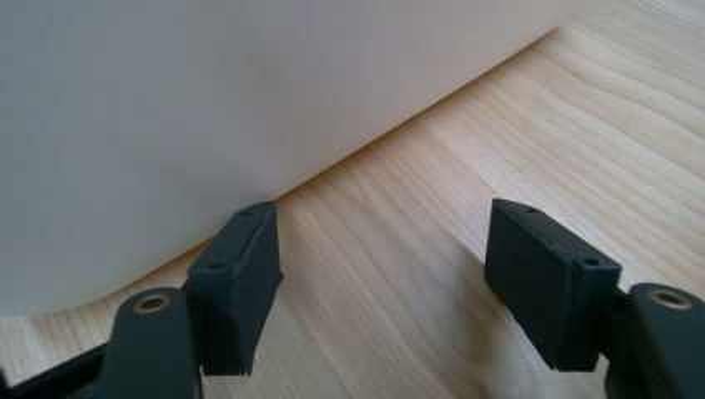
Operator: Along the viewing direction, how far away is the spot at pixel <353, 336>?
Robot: It's about 10.0 cm away.
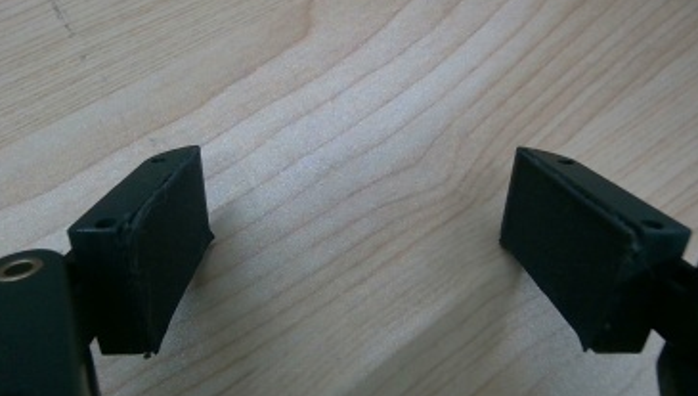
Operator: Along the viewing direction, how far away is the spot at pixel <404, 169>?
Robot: It's about 11.5 cm away.
